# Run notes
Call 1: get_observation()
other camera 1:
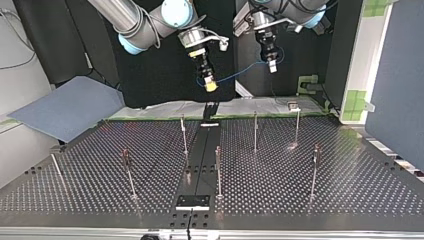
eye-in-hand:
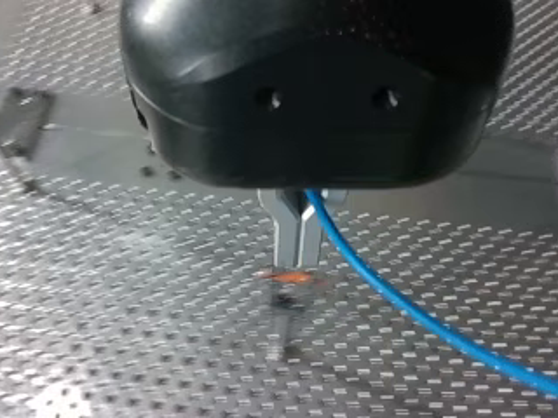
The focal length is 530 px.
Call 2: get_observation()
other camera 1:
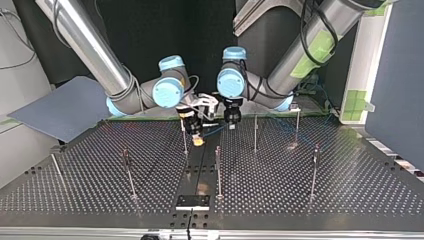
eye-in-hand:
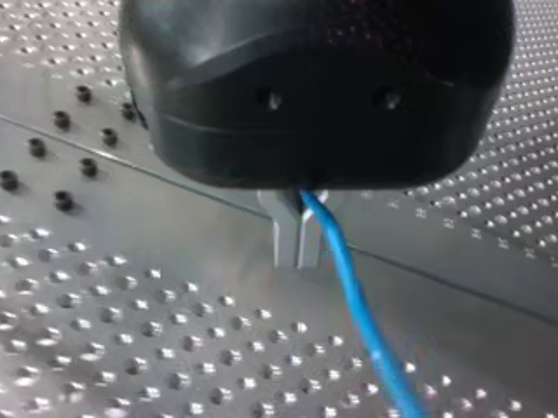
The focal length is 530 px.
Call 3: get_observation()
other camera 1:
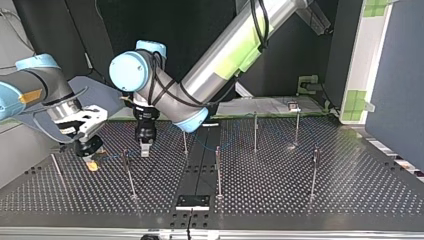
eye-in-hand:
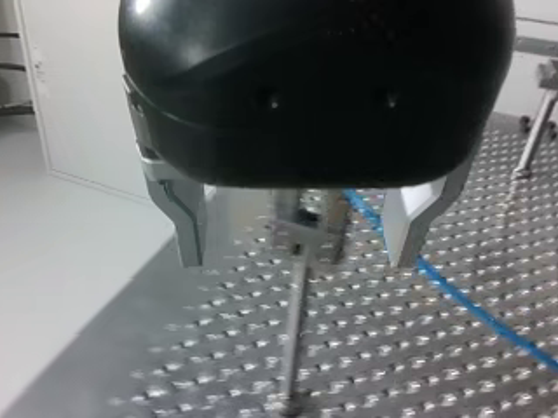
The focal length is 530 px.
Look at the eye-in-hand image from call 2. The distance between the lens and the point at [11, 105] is 31.9 cm.
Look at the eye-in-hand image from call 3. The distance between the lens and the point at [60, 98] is 157.4 cm.
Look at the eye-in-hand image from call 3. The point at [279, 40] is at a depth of 7.4 cm.
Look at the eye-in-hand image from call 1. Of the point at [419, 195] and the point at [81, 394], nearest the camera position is the point at [81, 394].
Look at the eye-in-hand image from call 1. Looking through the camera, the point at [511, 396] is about 45.7 cm away.
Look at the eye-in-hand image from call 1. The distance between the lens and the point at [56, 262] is 50.4 cm.
